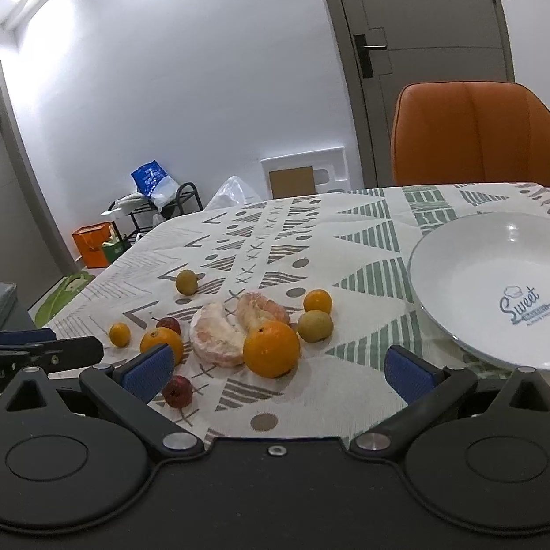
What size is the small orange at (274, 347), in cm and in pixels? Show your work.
True size: about 4.3 cm
Opposite edges: (246, 366), (296, 333)
Size in pixels = sqrt((296 - 246)^2 + (366 - 333)^2) = 60 px
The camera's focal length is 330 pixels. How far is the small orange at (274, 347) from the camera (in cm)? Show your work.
Depth = focal length * true size / size in pixels = 330 * 4.3 / 60 = 23.6 cm
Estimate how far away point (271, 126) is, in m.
1.64
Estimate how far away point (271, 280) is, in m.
0.34
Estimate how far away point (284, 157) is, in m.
1.69
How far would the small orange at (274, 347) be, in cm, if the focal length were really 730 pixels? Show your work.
Depth = focal length * true size / size in pixels = 730 * 4.3 / 60 = 52.3 cm
